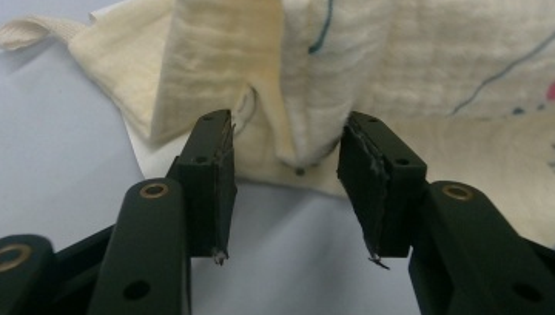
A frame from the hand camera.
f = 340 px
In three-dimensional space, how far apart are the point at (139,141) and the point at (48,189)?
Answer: About 3.3 cm, straight-line.
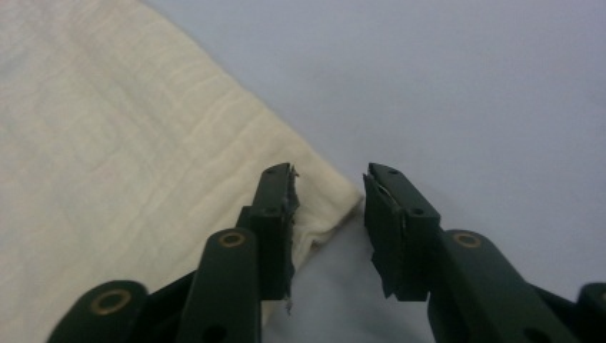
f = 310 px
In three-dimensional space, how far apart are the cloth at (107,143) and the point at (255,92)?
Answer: About 6.5 cm, straight-line.
